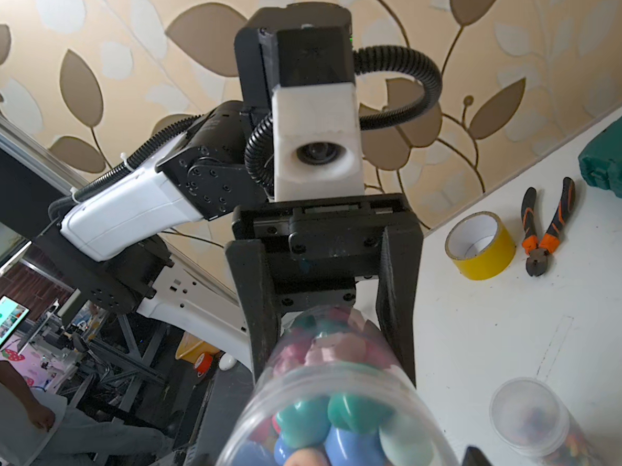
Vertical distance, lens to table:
0.414 meters
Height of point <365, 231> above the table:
0.327 meters
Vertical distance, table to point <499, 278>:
0.000 meters
